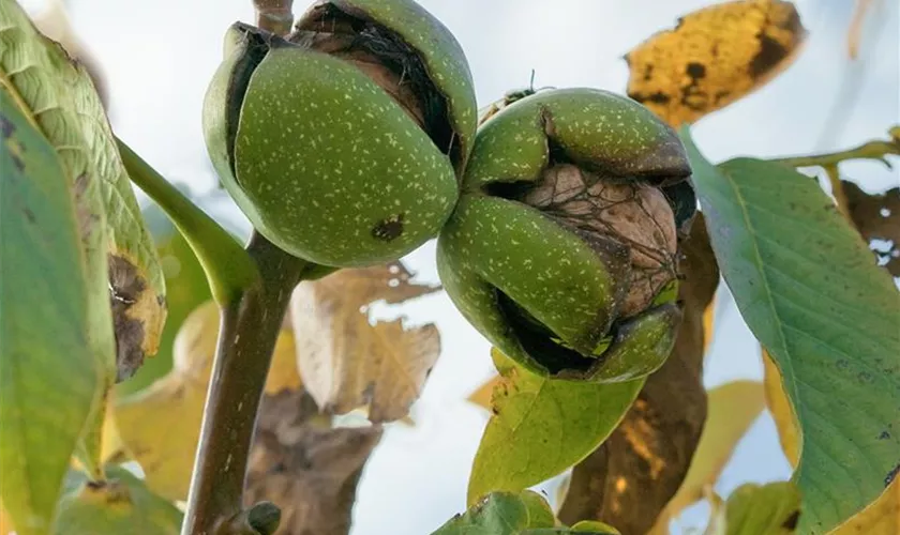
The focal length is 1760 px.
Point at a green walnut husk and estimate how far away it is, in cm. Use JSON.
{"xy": [572, 235], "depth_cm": 29.5}
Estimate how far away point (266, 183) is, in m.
0.286
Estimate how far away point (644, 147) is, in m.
0.304
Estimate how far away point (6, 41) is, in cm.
25.7
